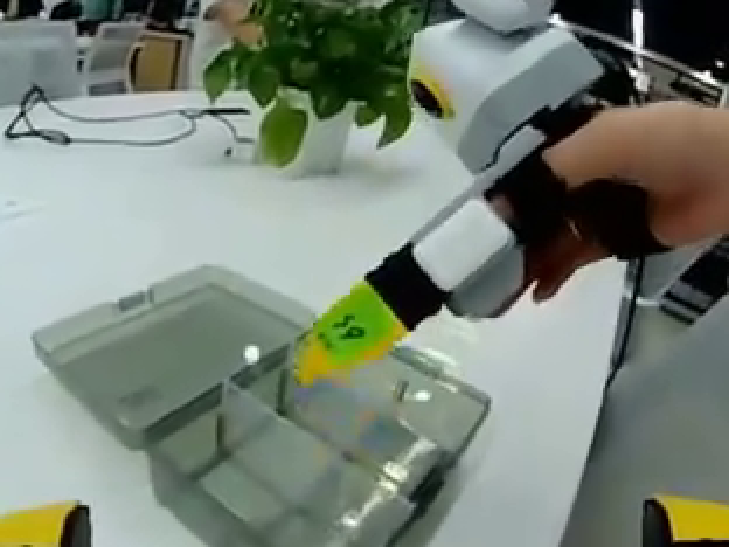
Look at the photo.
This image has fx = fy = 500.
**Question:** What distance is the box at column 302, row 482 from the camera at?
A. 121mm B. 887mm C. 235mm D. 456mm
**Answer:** C

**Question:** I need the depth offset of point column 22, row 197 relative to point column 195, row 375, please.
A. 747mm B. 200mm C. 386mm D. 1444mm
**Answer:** B

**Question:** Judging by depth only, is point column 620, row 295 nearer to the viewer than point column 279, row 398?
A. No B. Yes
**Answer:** A

